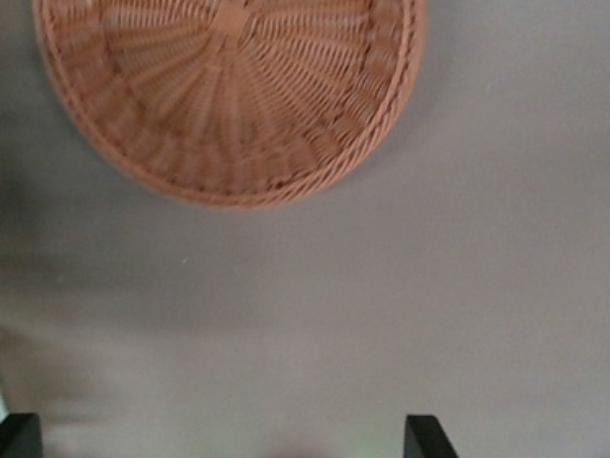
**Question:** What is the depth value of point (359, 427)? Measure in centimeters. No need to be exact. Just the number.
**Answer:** 70

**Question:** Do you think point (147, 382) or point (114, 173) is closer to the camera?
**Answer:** point (114, 173)

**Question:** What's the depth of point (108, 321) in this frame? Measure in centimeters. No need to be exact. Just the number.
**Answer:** 66

